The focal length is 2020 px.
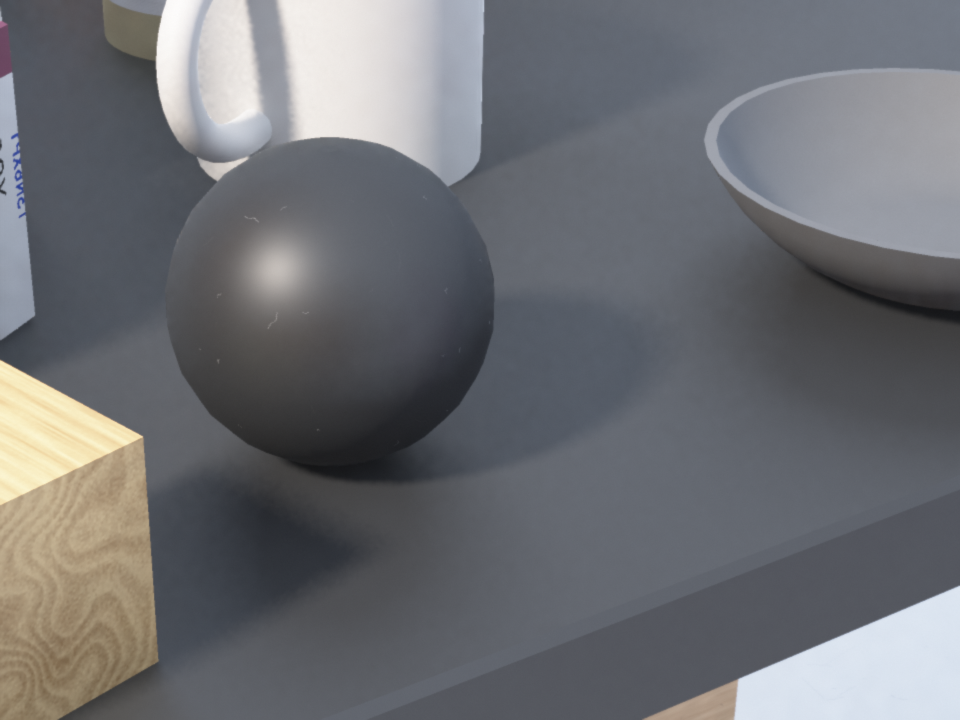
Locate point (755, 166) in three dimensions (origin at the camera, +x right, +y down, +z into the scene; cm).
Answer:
(7.1, -5.0, 52.3)

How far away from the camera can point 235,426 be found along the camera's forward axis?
0.398 m

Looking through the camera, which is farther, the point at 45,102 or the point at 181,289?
the point at 45,102

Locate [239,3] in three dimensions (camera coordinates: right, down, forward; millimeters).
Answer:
(-61, -91, 515)

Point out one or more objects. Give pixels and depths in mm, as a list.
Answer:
- ball (330,301): 377 mm

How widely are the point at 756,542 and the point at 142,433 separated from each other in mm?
132

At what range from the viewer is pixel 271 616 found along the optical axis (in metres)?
0.371

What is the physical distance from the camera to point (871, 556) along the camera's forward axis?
16.19 inches

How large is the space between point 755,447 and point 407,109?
0.494 feet

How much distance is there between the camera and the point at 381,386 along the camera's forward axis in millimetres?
384

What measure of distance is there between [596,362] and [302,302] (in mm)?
103

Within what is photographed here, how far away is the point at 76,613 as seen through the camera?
33.8 centimetres

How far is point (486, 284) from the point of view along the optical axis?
40.1 cm

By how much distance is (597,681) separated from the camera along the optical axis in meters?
0.379

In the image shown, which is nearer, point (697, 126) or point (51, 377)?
point (51, 377)

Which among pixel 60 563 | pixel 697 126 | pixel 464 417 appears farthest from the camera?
pixel 697 126

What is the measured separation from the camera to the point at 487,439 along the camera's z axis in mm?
429

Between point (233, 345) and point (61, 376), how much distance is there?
0.081 metres
